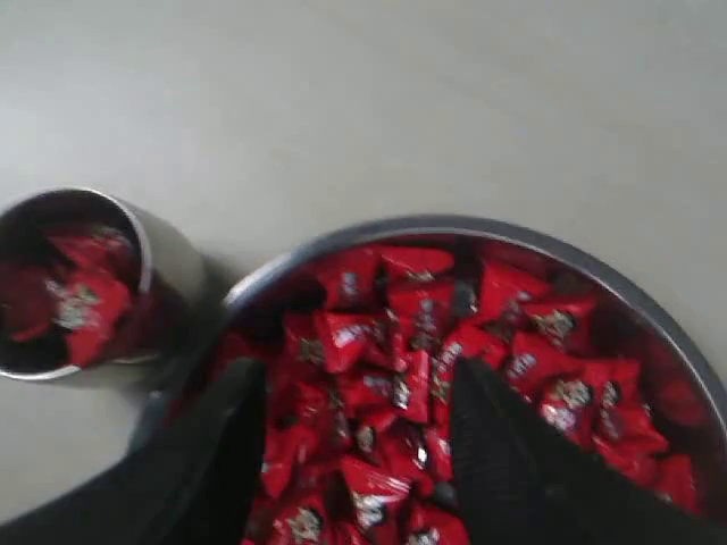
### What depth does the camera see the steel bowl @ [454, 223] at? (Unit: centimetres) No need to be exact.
Depth: 22 cm.

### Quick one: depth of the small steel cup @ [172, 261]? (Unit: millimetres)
That's 205 mm.

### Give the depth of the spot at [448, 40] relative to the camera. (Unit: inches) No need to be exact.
11 in, roughly.

